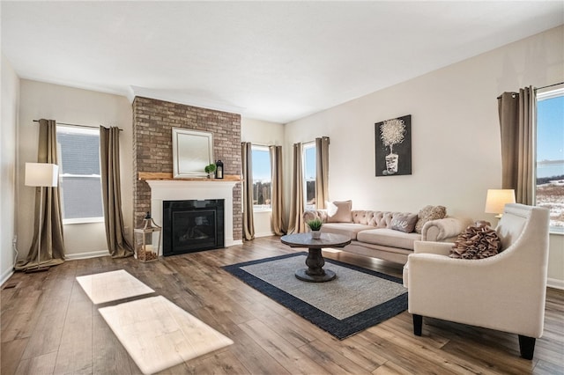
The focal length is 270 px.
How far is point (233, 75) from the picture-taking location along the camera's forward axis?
420 cm

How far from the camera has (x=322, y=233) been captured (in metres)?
3.86

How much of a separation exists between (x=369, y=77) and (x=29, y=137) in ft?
18.1

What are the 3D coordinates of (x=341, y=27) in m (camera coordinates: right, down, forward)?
(0.66, -1.77, 2.99)

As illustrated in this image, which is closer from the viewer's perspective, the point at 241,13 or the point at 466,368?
the point at 466,368

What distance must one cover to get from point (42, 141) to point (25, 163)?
51 centimetres

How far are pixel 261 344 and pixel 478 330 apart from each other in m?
1.74

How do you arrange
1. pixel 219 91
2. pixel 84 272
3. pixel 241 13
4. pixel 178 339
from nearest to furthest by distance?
pixel 178 339 < pixel 241 13 < pixel 84 272 < pixel 219 91

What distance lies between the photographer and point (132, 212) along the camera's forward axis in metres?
5.07

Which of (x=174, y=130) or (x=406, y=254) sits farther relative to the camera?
(x=174, y=130)

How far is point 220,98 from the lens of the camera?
5.29 meters

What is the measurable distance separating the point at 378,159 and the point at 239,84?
282cm

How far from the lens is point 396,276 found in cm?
351

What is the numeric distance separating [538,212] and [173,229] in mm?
4935

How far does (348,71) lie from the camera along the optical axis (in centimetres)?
415

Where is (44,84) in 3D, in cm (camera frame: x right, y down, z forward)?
(-390, -169, 445)

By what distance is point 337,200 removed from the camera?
5.82 meters

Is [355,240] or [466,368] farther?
[355,240]

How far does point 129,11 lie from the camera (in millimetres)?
2689

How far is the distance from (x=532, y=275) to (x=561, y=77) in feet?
8.87

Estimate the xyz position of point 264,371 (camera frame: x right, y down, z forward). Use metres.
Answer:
(-0.11, 1.16, 1.71)

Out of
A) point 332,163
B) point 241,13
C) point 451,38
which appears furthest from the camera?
point 332,163

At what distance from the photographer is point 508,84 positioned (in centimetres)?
341
